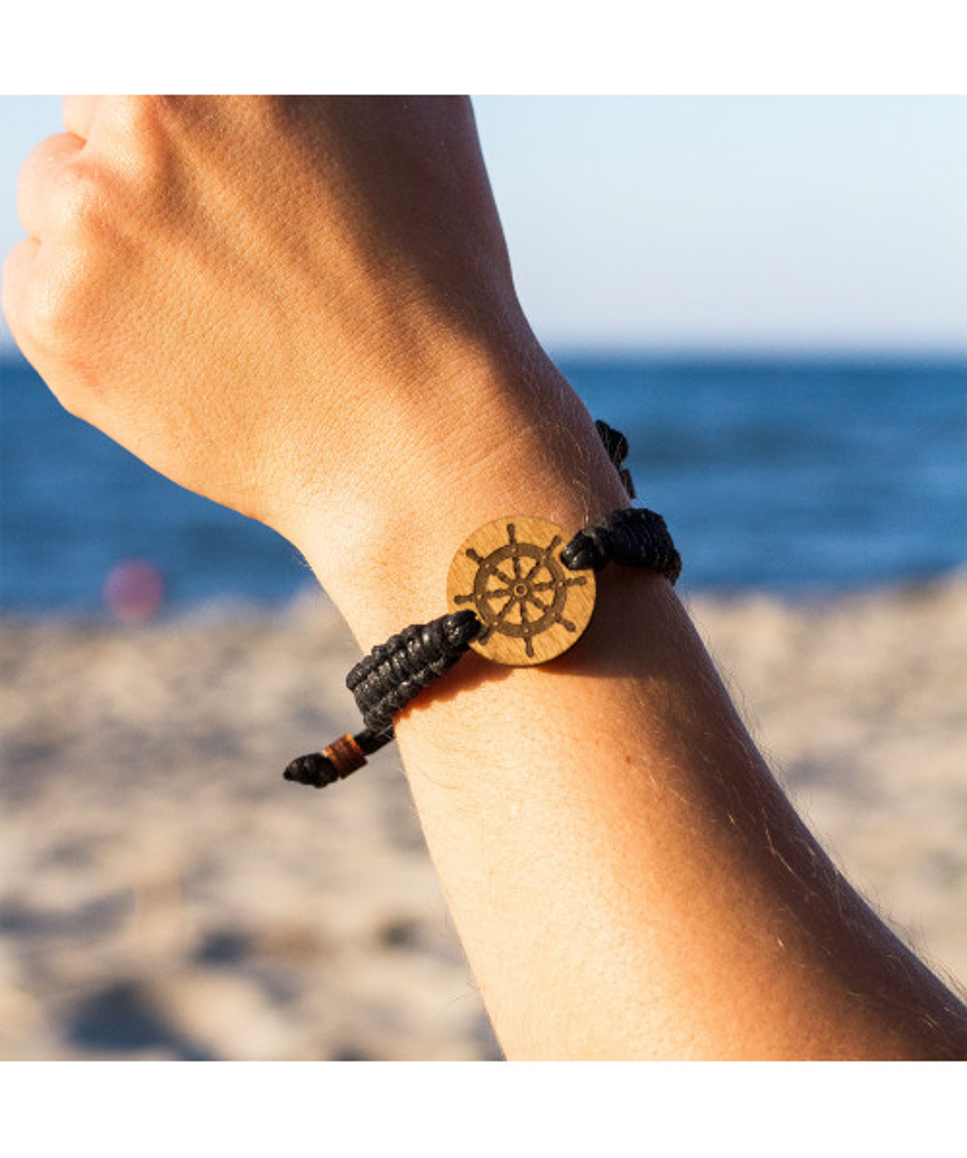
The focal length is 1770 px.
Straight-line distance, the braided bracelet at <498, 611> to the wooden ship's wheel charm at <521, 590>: 0.6 centimeters.
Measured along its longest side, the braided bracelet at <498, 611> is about 7.9 centimeters.
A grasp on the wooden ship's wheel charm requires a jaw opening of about 2.6 centimeters.
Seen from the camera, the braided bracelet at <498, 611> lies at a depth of 31.3 centimeters.
